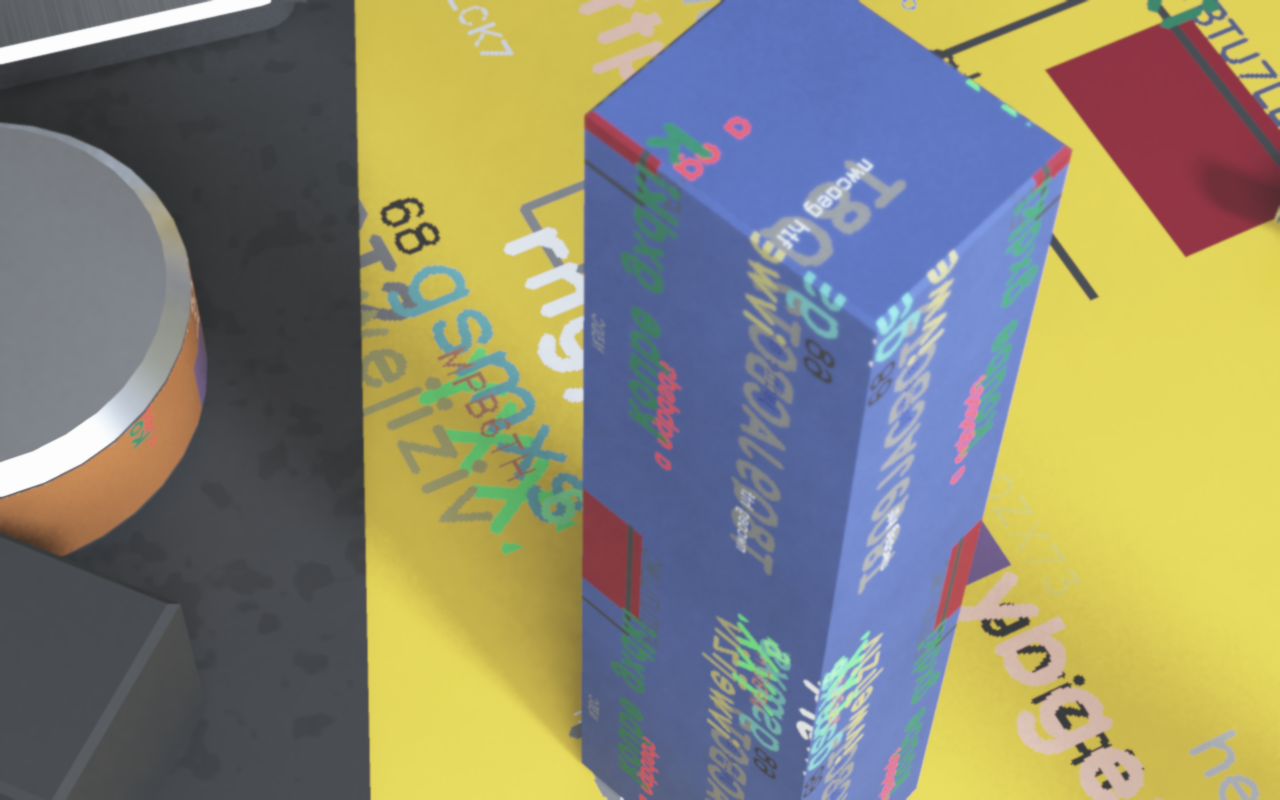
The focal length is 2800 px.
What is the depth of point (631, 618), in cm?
44.1
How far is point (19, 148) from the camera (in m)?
0.53
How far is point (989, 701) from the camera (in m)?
0.51
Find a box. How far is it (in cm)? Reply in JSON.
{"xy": [793, 396], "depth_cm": 35.4}
